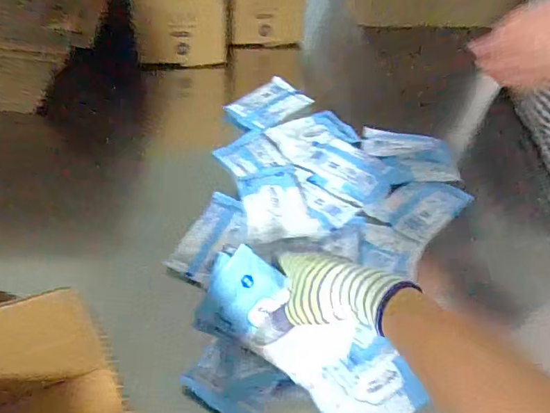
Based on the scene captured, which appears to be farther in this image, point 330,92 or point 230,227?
point 330,92

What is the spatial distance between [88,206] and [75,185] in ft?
0.16

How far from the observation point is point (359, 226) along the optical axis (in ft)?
2.09

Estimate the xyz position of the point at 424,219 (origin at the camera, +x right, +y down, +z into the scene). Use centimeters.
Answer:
(20.9, 1.8, 65.5)

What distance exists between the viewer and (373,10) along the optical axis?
1.13 metres

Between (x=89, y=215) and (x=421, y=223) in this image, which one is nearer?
(x=421, y=223)

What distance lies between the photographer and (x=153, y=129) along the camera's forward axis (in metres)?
0.91

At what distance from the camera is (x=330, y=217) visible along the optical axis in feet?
2.06

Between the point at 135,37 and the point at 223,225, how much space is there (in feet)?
1.41

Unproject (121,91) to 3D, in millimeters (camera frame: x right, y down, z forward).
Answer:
(-282, -211, 859)

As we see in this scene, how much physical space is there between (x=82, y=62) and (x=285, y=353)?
61.0 centimetres

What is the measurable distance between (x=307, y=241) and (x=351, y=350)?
0.15 metres

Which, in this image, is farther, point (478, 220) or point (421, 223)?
point (478, 220)

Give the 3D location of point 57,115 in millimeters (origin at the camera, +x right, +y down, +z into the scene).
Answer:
(-370, -154, 797)

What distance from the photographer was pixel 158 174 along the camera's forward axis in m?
0.94

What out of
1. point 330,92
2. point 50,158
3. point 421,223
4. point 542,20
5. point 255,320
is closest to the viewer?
point 255,320

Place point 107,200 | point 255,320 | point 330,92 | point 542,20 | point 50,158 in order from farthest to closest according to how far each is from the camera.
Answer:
1. point 330,92
2. point 107,200
3. point 50,158
4. point 542,20
5. point 255,320

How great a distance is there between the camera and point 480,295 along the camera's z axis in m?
0.87

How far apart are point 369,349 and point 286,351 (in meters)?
0.09

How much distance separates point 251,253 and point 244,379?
13.7cm

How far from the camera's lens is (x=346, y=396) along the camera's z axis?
19.00 inches

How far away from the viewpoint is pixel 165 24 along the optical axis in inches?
33.30

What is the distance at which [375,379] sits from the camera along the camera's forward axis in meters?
0.49
